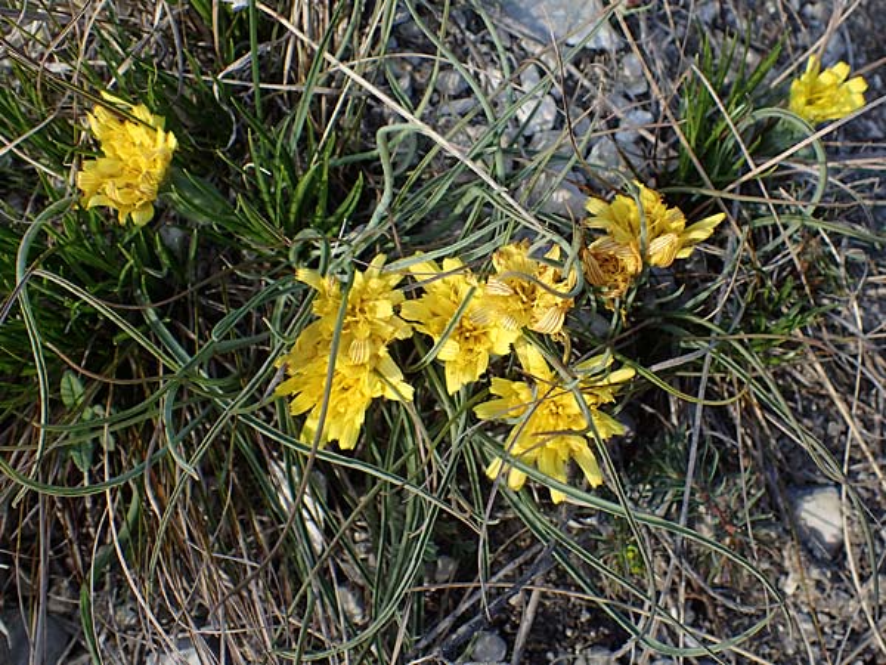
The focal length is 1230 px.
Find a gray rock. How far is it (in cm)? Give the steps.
Location: (818, 519)
Edges: (811, 488), (829, 556)
Size in pixels = √((829 − 811)² + (556 − 488)²) = 70 px
True size ≈ 2.1 cm
Distance = focal length × true size ÷ size in pixels = 1230 × 2.1 ÷ 70 = 36.9 cm
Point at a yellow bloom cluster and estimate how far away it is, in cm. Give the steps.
Location: (462, 350)
Edges: (303, 330), (622, 383)
Size in pixels = √((622 − 303)² + (383 − 330)²) = 323 px
True size ≈ 8.0 cm
Distance = focal length × true size ÷ size in pixels = 1230 × 8.0 ÷ 323 = 30.5 cm
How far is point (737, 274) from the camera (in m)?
0.348
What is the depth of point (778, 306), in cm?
35.7
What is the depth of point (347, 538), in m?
0.337
